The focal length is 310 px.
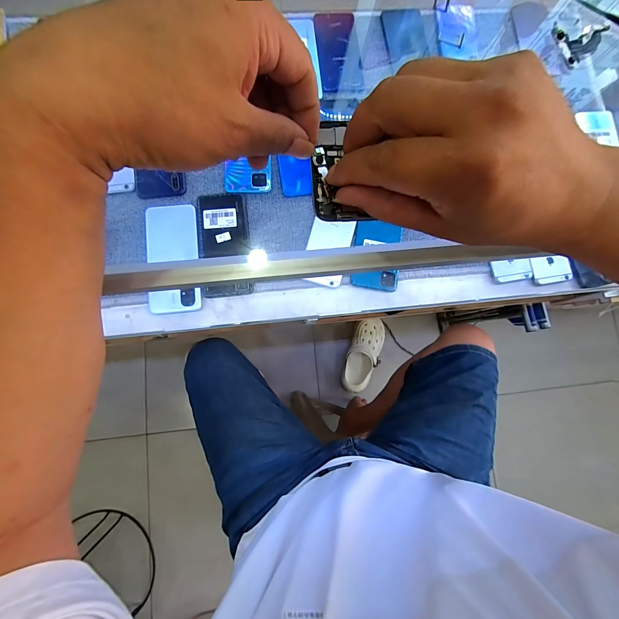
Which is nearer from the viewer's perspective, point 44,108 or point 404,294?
point 44,108

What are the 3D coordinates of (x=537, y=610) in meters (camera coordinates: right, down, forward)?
(0.131, 0.173, 0.182)

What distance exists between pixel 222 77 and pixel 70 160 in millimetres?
71

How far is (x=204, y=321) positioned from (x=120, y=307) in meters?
0.12

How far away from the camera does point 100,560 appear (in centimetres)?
91.3

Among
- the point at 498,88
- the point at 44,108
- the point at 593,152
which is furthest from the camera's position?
the point at 593,152

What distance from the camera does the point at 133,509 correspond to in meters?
0.98

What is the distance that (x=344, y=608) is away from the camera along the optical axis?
0.657 ft

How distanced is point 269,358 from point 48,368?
0.98 m

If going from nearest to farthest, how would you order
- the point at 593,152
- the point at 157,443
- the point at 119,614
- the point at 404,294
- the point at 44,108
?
the point at 44,108
the point at 593,152
the point at 119,614
the point at 404,294
the point at 157,443

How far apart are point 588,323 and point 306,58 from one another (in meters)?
1.51

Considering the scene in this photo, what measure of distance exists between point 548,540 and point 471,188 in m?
0.26

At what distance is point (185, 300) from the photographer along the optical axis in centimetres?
45.2

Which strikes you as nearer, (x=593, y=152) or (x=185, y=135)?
(x=185, y=135)

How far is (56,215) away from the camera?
5.07 inches

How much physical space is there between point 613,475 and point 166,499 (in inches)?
65.63

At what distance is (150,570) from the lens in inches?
37.97

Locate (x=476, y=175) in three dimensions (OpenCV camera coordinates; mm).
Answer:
(73, -58, 133)

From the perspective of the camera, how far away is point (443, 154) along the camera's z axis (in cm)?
14.0

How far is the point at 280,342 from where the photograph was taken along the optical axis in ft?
3.66

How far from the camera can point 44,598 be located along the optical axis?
0.507 feet

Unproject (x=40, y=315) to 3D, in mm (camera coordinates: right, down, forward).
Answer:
(-122, 3, 137)

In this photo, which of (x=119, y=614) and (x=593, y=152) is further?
(x=119, y=614)
